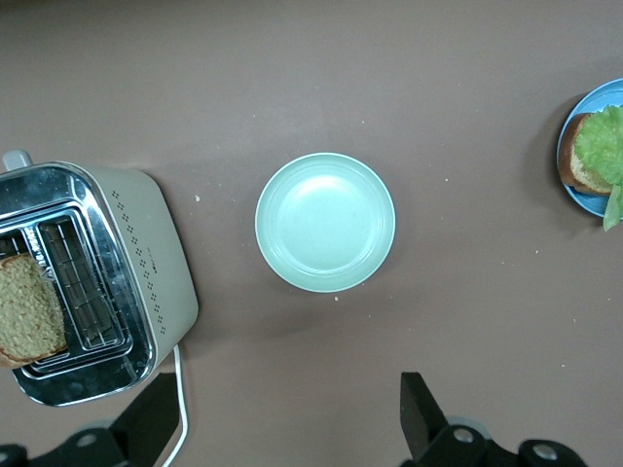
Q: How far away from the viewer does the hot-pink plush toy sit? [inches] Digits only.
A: No hot-pink plush toy in view.
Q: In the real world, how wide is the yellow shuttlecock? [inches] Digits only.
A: Yellow shuttlecock not found.
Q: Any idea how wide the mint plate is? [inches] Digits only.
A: 7.8
